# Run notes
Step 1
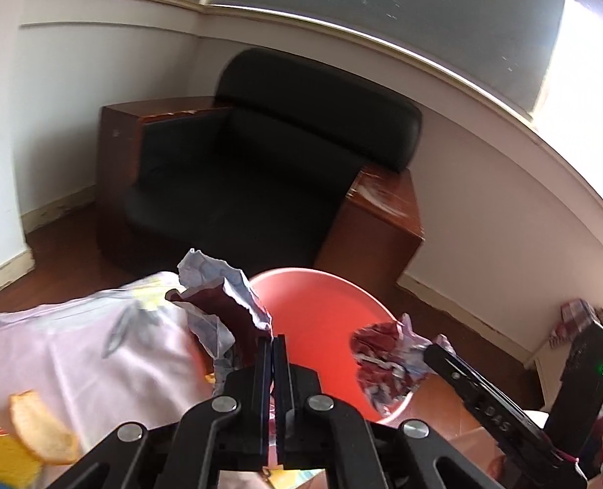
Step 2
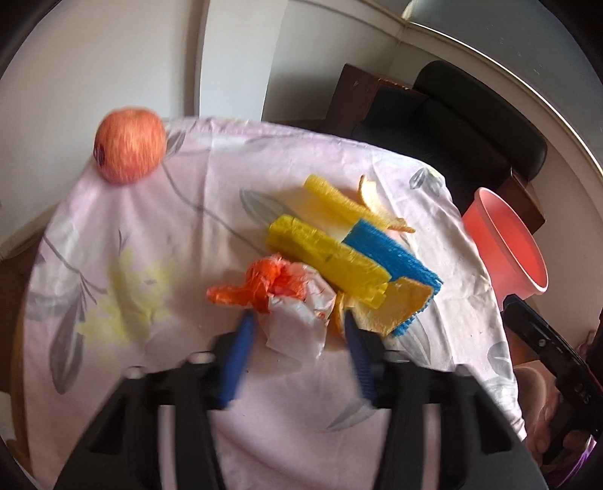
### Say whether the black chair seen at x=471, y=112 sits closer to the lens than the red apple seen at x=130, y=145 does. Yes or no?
No.

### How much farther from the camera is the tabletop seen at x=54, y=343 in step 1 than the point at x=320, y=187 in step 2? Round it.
1 inch.

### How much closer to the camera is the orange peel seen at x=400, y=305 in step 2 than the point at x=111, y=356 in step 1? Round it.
3 inches.

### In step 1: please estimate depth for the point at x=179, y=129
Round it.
Approximately 32 inches.

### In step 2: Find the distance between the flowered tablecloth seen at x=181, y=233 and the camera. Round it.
Approximately 7 inches.

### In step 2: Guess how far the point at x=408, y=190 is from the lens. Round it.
Approximately 11 inches.

